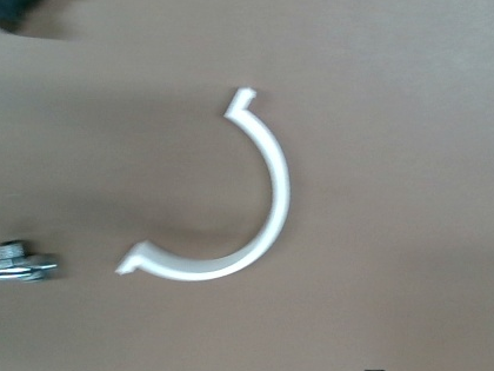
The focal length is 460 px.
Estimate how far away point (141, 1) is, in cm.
35.3
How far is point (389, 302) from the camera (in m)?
0.432
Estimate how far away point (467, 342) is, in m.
0.445
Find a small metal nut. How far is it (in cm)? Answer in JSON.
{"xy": [15, 264], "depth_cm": 41.2}
